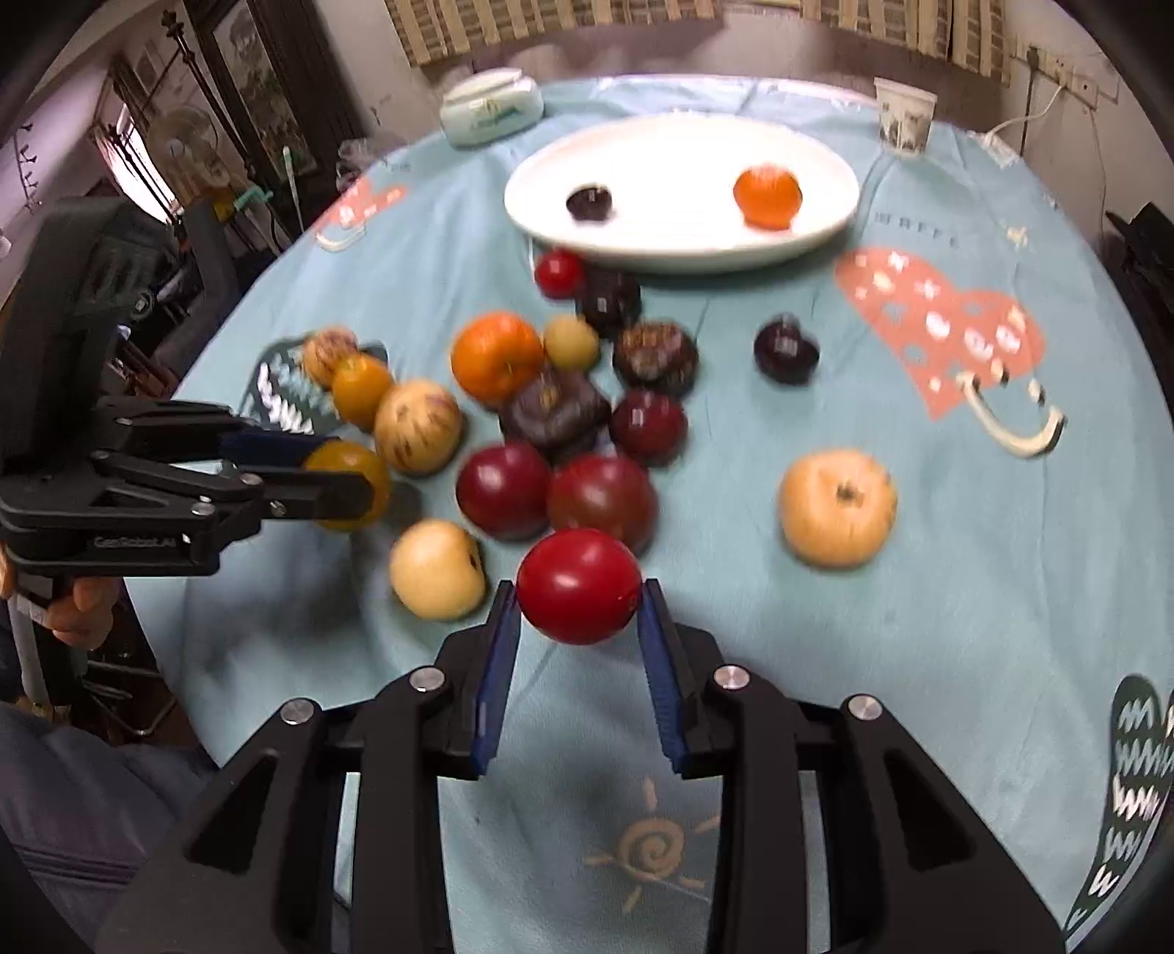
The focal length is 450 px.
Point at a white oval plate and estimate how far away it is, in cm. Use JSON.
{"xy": [661, 254], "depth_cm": 20.5}
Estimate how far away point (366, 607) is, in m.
0.18
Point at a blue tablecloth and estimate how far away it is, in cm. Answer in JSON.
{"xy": [954, 588], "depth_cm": 13.1}
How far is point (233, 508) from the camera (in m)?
0.10
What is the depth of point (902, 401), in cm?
17.5
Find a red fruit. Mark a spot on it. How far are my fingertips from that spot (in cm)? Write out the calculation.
Where the fingertips would meet: at (584, 604), depth ≈ 12.9 cm
Red fruit: at (578, 585), depth ≈ 10.6 cm
Forward = object depth - fingertip depth = 10.6 - 12.9 = -2.3 cm
Right of the fingertips ≈ -0.2 cm
Down from the fingertips ≈ -1.1 cm
Total distance = sqrt(forward^2 + right^2 + down^2) = sqrt((-2.3)^2 + (-0.2)^2 + (-1.1)^2) = 2.6 cm
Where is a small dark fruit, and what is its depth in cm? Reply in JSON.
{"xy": [589, 202], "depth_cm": 26.1}
